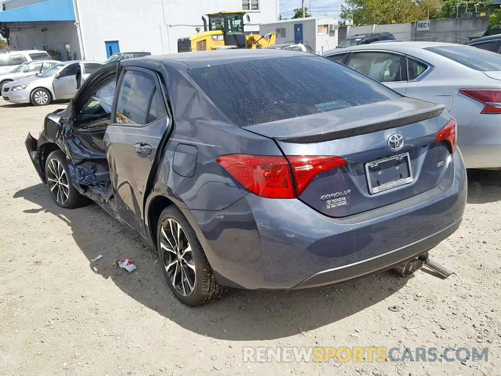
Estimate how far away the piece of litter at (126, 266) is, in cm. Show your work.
Endpoints: (116, 261), (136, 269)
Real size ≈ 18.7 cm
Apparent size = √((136 − 116)² + (269 − 261)²) = 22 px
Focal length ≈ 460 px
Distance from the camera = focal length × real size / apparent size = 460 × 18.7 / 22 = 391.0 cm
